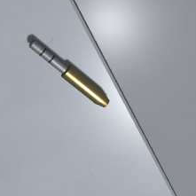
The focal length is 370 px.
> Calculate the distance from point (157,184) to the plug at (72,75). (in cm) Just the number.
12.0
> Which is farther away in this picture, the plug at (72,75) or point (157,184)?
point (157,184)
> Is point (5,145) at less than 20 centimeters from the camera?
No
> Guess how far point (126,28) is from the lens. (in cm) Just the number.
118.2
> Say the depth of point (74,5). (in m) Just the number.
0.240
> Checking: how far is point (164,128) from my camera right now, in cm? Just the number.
134.7
